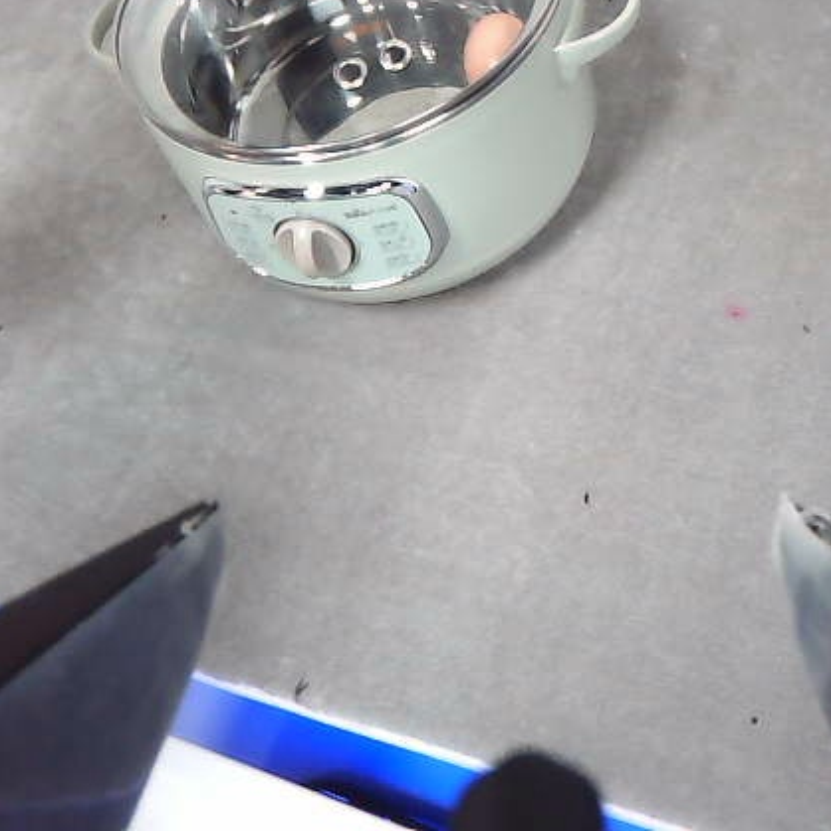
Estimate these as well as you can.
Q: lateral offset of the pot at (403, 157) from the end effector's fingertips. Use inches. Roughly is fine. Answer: Left 2 inches.
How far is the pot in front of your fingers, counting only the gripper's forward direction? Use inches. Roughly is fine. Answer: Roughly 12 inches.
